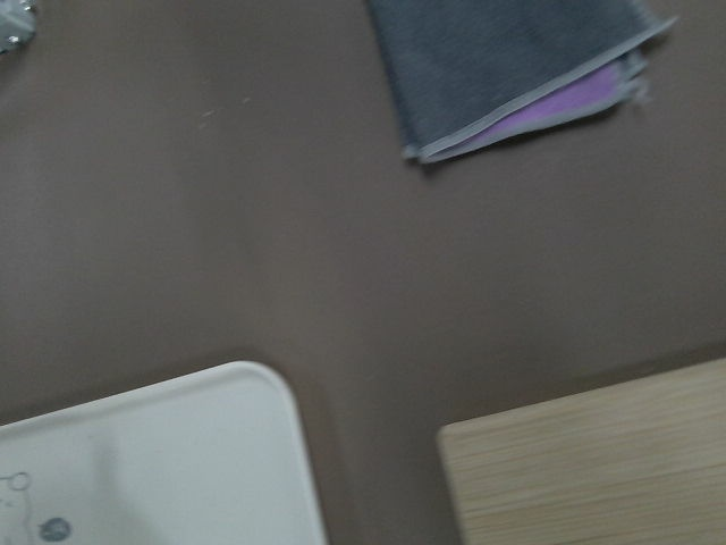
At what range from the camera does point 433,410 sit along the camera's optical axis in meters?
0.289

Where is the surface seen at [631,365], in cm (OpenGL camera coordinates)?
(13.3, -4.7, -26.1)

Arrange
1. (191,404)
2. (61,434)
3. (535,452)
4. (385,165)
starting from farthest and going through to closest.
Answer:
1. (61,434)
2. (191,404)
3. (385,165)
4. (535,452)

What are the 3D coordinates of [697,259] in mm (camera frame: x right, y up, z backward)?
(161, 6, -254)

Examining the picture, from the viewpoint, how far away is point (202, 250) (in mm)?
334

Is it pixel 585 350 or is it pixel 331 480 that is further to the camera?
pixel 331 480

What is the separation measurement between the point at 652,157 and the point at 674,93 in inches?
1.28

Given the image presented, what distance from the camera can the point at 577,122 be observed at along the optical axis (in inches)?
10.67

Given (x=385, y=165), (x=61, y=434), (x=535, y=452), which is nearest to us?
(x=535, y=452)

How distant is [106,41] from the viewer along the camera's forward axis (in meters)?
0.361

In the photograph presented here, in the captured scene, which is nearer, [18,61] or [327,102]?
[327,102]

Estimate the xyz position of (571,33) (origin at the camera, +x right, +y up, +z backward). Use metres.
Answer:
(0.104, 0.120, -0.264)

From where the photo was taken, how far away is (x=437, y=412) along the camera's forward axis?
0.289 metres

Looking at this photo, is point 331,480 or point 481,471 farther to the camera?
point 331,480

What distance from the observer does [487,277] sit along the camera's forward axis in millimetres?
283

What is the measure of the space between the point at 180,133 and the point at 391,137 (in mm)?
142

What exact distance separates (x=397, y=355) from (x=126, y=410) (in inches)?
7.42

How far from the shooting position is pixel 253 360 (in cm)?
32.2

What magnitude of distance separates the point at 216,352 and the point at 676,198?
0.271m

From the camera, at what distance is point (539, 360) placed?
10.78 inches

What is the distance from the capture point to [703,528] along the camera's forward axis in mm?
234

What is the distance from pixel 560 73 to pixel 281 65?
16.2 centimetres

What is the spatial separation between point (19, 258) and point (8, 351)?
0.068 meters
